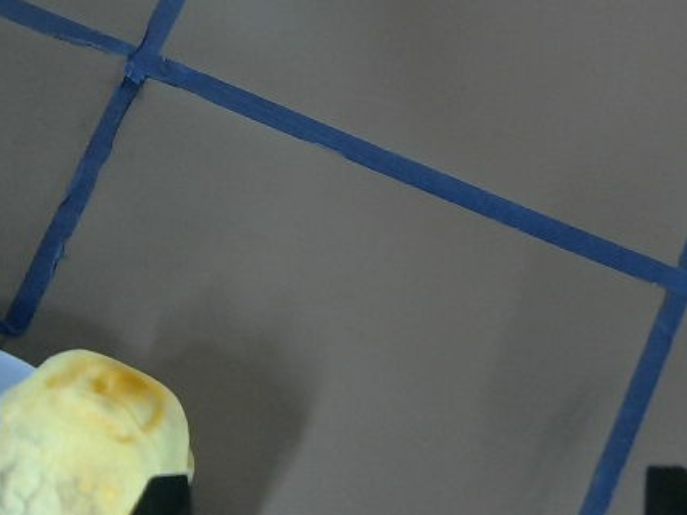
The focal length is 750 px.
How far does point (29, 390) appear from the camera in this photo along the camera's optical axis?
0.24m

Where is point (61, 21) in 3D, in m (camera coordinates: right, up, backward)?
(-0.119, 0.099, -0.312)

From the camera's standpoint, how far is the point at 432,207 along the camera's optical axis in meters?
0.31

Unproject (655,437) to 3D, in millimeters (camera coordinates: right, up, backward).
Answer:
(125, -72, -300)

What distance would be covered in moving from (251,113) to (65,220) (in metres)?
0.09

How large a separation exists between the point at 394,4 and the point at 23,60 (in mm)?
157

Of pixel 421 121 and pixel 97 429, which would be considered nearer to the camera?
pixel 97 429

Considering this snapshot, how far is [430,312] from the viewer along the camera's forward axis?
0.30 m

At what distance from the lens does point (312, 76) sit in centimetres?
30.9

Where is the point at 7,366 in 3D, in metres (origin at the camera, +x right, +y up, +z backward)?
(-0.126, -0.041, -0.284)

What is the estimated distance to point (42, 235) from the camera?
308mm

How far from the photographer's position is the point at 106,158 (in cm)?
30.9

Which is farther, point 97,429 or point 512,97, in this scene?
point 512,97

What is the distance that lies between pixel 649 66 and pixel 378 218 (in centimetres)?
13.1

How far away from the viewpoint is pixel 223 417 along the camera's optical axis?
303 mm

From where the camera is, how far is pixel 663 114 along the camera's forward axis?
1.006ft

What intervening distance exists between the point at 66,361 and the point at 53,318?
6.8cm

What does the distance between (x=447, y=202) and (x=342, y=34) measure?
0.08 metres

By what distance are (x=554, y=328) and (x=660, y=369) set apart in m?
0.05

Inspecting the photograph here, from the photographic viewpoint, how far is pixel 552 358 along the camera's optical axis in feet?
0.99
